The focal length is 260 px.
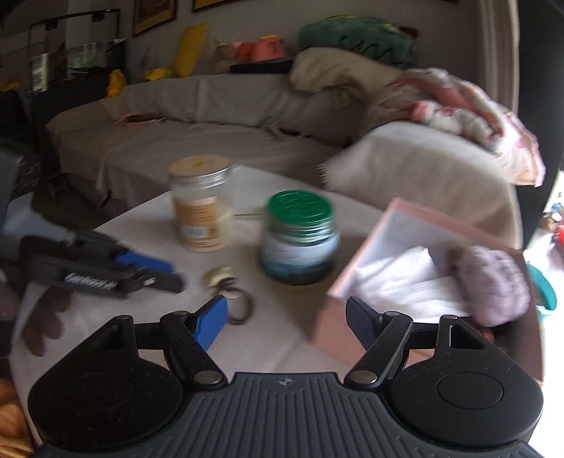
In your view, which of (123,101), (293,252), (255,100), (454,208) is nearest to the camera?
(293,252)

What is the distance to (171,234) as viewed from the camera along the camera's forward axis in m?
0.338

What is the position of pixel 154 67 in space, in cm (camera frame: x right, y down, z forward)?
(-101.5, -132.5, 153.1)

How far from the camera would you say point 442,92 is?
0.437 metres

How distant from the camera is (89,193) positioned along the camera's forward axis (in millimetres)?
1180

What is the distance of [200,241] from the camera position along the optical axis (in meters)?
0.298

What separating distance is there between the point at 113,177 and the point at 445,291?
112.2 centimetres

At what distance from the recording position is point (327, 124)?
3.184ft

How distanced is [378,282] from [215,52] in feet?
5.255

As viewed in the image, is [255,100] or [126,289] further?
[255,100]

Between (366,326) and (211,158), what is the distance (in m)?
0.257

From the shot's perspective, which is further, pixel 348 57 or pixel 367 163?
pixel 348 57

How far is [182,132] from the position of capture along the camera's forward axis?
106.1 centimetres

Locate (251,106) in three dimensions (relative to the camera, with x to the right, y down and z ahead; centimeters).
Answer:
(-16.1, -61.9, 111.4)

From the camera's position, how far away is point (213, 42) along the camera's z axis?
47.73 inches

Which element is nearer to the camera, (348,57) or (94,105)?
(348,57)

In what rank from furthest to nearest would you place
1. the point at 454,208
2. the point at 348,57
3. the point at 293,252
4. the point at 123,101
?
1. the point at 123,101
2. the point at 348,57
3. the point at 454,208
4. the point at 293,252

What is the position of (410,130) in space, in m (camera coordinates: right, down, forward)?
(0.209, -0.180, 0.377)

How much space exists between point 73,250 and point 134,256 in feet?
0.246

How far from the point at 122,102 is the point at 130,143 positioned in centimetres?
108.9

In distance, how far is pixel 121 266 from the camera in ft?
0.525

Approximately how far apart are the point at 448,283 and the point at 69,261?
0.318 metres

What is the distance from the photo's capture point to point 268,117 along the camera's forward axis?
109.4 centimetres
